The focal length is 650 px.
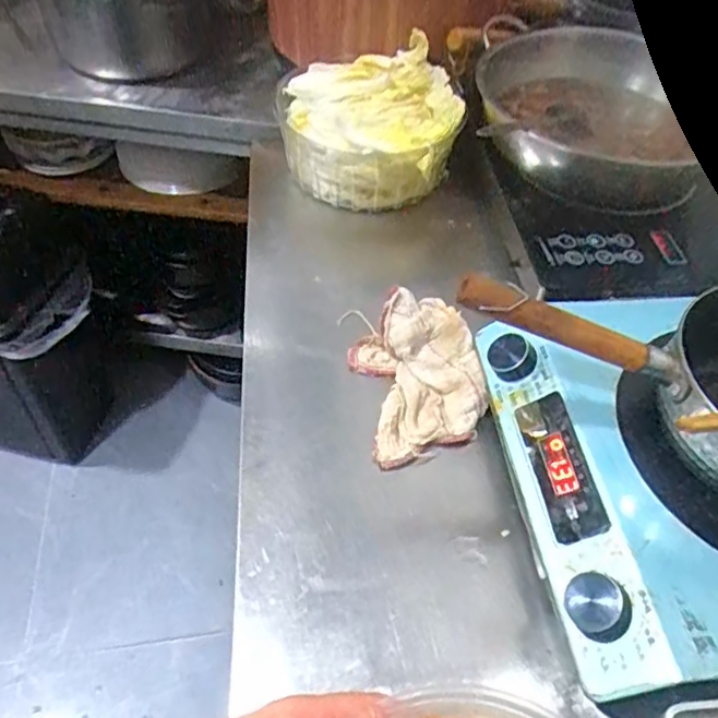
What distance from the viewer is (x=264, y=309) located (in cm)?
71.8

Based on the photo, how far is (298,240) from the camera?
2.467ft

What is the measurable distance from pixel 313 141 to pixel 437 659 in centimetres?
51.7

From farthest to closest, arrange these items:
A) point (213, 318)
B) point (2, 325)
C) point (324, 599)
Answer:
point (213, 318) > point (2, 325) > point (324, 599)

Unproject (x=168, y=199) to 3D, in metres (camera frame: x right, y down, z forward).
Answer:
(-0.396, -0.333, 1.349)

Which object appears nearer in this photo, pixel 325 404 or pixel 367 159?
pixel 325 404

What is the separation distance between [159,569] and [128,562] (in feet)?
0.268

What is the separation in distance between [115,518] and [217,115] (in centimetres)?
93.9

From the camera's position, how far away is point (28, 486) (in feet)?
5.025

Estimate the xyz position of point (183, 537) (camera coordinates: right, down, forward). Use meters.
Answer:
(-0.382, 0.389, 1.414)

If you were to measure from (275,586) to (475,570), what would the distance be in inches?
6.15

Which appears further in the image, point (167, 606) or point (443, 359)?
point (167, 606)

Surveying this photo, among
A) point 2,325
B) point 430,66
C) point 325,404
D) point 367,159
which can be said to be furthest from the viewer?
point 2,325

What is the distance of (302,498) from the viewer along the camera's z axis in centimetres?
53.5

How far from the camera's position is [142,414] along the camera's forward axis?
1630 mm

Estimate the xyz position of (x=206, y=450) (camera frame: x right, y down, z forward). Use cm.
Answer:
(-36.3, 21.7, 154.4)

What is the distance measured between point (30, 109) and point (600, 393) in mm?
1229

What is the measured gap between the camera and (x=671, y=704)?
409 mm

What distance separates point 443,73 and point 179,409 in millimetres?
1087

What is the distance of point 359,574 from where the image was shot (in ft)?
1.635

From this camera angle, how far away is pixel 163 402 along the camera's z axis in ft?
5.364

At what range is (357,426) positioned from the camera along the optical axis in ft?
1.879

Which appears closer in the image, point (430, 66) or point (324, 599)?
point (324, 599)
